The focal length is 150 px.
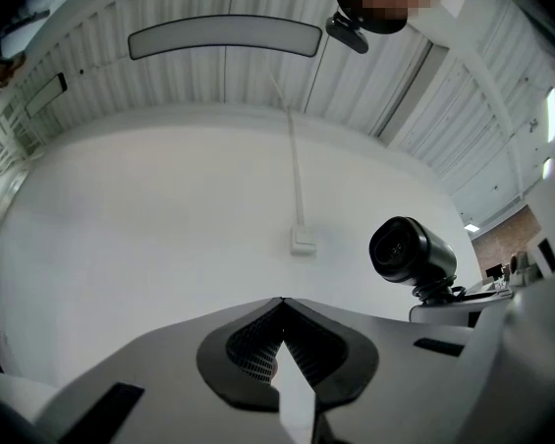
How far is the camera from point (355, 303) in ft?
1.404

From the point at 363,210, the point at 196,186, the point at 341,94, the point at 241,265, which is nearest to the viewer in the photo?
the point at 241,265

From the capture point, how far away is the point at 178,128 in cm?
77.0

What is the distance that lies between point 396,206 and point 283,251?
73.6 centimetres

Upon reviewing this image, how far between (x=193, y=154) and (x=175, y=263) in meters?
0.537

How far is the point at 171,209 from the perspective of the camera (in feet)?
1.599

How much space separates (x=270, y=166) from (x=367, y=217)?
1.702 feet

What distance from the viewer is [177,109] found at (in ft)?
3.022

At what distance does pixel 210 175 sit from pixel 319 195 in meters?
0.483

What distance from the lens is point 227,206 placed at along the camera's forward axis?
1.743 ft

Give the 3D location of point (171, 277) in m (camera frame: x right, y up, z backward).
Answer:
(-0.319, -0.166, -0.378)

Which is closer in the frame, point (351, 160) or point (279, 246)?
point (279, 246)

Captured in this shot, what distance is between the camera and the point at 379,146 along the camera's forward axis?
1113 millimetres

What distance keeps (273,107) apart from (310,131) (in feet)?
1.504

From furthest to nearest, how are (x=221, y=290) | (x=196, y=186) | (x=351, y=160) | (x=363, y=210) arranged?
1. (x=351, y=160)
2. (x=363, y=210)
3. (x=196, y=186)
4. (x=221, y=290)

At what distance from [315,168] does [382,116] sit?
1.121m

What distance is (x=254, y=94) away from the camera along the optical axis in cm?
102.8

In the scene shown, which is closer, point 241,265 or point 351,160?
point 241,265

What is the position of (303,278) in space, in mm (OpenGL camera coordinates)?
(80, -179, -446)

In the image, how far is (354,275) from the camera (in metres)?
0.476

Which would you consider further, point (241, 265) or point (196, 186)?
point (196, 186)

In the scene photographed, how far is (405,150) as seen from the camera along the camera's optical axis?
1.290m

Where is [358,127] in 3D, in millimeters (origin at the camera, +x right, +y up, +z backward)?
(779, 932, -1195)
